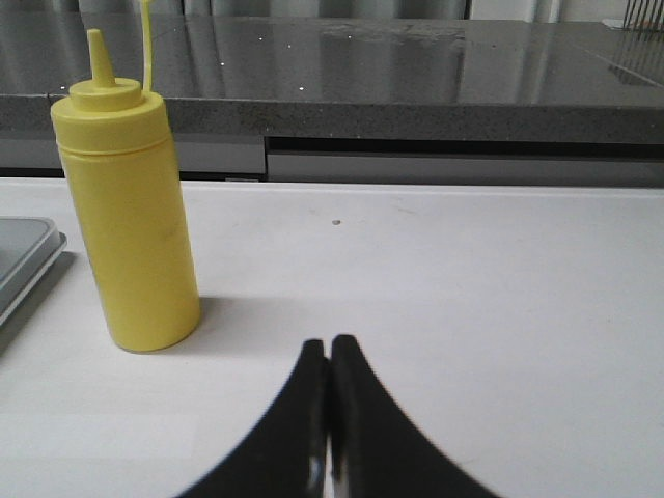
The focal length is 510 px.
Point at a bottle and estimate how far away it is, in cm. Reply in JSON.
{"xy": [125, 208], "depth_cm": 29.3}
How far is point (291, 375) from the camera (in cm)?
9.2
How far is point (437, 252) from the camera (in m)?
0.460
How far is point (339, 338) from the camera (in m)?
0.113
